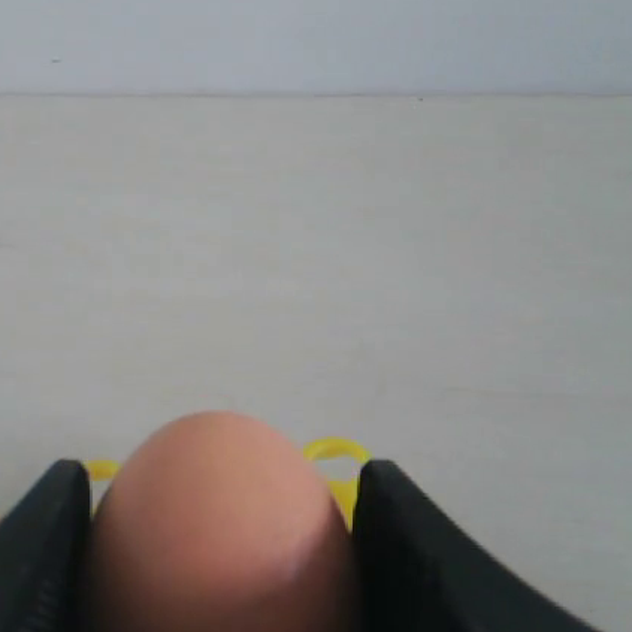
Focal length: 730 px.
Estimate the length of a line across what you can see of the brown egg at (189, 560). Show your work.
Real size ≈ 3.7 cm
Edges: (87, 560), (353, 560)
Size in the image = 353 - 87 = 266 px
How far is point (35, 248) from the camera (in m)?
0.27
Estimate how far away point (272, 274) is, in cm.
24.7
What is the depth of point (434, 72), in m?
0.32
